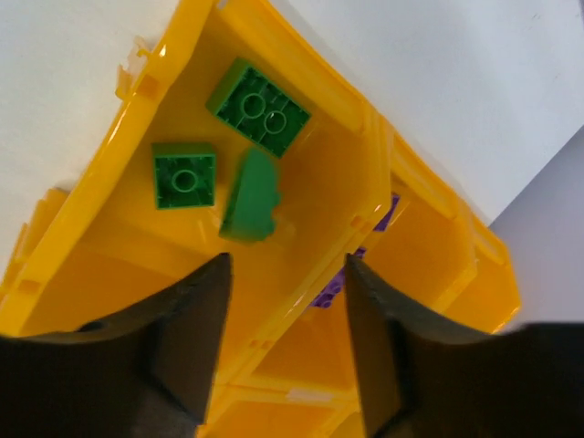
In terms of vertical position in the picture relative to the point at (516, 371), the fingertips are further up.
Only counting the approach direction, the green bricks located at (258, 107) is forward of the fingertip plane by 84 mm.
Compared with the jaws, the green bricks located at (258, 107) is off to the left.
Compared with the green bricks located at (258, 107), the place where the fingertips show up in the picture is lower.
